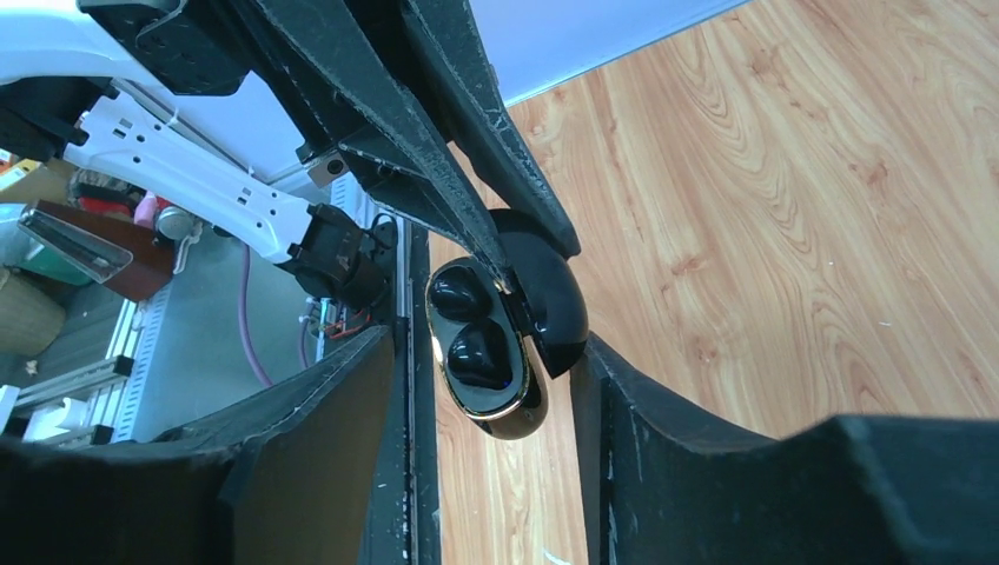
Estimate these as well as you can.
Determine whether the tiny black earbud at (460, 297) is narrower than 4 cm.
Yes

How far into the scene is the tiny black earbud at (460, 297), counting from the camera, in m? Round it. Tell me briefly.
Measured from the camera, the tiny black earbud at (460, 297) is 0.14 m away.

